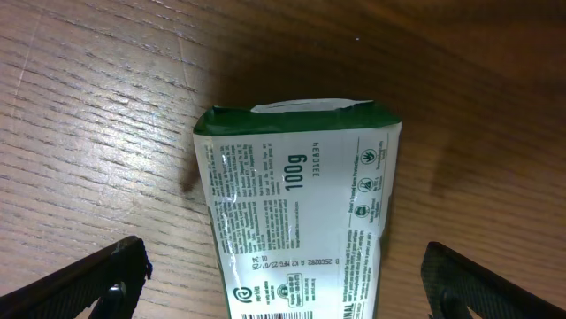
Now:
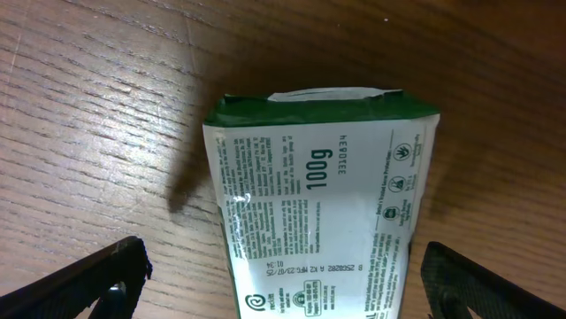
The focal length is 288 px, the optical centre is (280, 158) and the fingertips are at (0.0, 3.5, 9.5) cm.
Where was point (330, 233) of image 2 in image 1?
[308, 230]
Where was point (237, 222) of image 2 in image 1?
[224, 221]
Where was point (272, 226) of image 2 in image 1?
[256, 223]
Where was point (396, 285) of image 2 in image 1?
[370, 277]
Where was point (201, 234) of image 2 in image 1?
[193, 234]
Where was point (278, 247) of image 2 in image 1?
[262, 243]
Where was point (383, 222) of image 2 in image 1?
[355, 220]
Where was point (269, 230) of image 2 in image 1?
[253, 228]
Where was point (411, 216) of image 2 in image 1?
[380, 214]
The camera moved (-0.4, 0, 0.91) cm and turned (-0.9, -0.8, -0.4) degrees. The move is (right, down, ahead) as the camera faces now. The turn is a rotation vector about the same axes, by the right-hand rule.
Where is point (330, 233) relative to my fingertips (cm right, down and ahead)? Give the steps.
Match in image 1: (308, 230)
Lens distortion: small
Without the rotation = (308, 230) rotated by (0.9, 0.8, 0.4) degrees = (311, 226)
Shift in x = 311 - 330 = -19 px
Pixels from centre = 311 - 280 = 31 px
Depth = (focal length * move right - pixels from centre * move ahead) / shift = (288 * (-0.4) - 31 * 0.91) / (-19) = (-115.2 - 28.21) / (-19) = -143.41 / (-19) = 7.5 cm
Right of the camera = (x - centre x) * depth / focal length = (330 - 280) * 7.5 / 288 = 1.3 cm
Down from the camera = (y - centre y) * depth / focal length = (233 - 158) * 7.5 / 288 = 2.0 cm
Offset = (right, down, depth) - fingertips = (1.3, 2.0, 7.5) - (0.0, 3.5, 9.5) = (1.3, -1.5, -2.0) cm
Between the fingers? no
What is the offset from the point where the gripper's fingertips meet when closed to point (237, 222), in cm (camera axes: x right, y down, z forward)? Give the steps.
Match in image 1: (224, 221)
Lens distortion: small
Without the rotation = (224, 221) rotated by (0.9, 0.8, 0.4) degrees = (228, 216)
Shift in x = 228 - 237 = -9 px, too small to triangulate
Depth by eye: about 7.5 cm
Right of the camera = (x - centre x) * depth / focal length = (237 - 280) * 7.5 / 288 = -1.1 cm
Down from the camera = (y - centre y) * depth / focal length = (222 - 158) * 7.5 / 288 = 1.7 cm
Offset = (right, down, depth) - fingertips = (-1.1, 1.7, 7.5) - (0.0, 3.5, 9.5) = (-1.1, -1.8, -2.0) cm
Between the fingers? no
